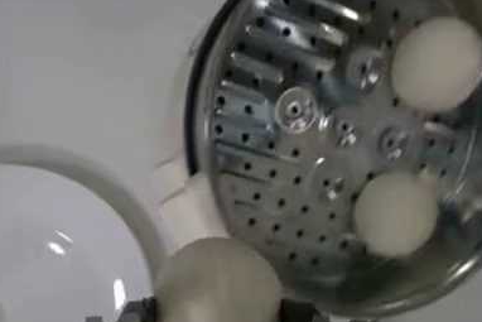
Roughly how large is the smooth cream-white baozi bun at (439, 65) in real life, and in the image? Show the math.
Real size ~ 7.2 cm
Edge pixels: (408, 34), (468, 95)
Size in pixels = sqrt((468 - 408)**2 + (95 - 34)**2) = 86 px
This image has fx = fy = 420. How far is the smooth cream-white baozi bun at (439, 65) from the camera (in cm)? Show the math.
Distance from the camera = focal length * real size / size in pixels = 420 * 7.2 / 86 = 35.2 cm
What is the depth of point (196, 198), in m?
0.301
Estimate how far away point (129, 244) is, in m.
0.480
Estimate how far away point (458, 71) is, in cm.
33.6
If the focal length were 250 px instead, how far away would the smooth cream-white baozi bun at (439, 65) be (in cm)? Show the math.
Distance from the camera = focal length * real size / size in pixels = 250 * 7.2 / 86 = 20.9 cm
